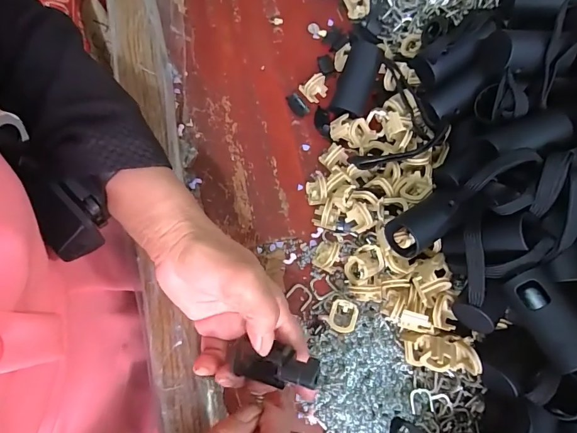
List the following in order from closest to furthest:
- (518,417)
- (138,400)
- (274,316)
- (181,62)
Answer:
(274,316), (518,417), (138,400), (181,62)

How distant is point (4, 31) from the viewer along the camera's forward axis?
21.9 centimetres

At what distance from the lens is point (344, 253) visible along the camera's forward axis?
328 mm

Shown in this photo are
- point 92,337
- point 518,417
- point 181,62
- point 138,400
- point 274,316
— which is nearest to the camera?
point 274,316

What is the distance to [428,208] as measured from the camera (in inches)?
11.17

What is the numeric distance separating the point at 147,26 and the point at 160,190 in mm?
203

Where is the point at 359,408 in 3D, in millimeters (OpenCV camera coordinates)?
(53, 143, 284)

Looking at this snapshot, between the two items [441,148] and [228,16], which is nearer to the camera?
[441,148]

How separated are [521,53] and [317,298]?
23.8 centimetres

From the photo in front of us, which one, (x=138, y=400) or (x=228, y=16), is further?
(x=228, y=16)

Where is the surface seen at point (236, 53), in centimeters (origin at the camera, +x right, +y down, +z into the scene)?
(-5.0, -15.7, 36.7)

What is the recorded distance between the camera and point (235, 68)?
1.188 ft

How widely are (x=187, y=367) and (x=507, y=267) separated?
23.7 cm

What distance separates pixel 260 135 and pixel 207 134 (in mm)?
48

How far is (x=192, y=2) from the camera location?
37.8cm

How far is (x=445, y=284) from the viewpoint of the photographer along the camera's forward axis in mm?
285

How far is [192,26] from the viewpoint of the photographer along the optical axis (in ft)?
1.215

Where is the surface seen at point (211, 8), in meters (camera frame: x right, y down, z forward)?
(-0.076, -0.205, 0.377)

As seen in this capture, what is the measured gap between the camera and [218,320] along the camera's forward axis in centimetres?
25.5

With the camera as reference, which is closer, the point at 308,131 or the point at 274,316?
the point at 274,316

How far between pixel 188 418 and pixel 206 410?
0.013 meters

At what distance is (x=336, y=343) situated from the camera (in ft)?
0.983

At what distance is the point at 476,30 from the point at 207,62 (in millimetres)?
231
